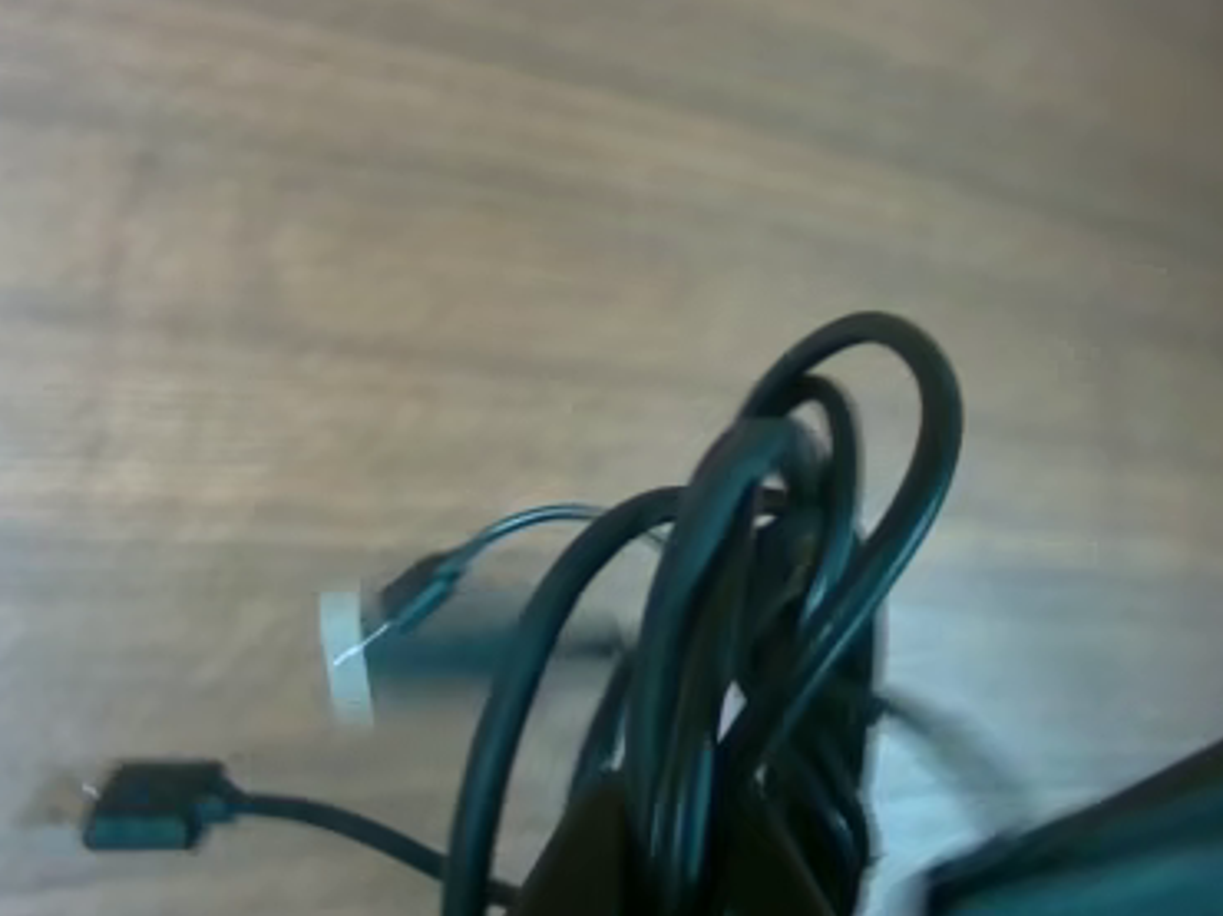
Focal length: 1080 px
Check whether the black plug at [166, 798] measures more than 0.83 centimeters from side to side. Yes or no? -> yes
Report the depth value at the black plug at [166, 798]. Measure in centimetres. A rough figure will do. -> 25 centimeters
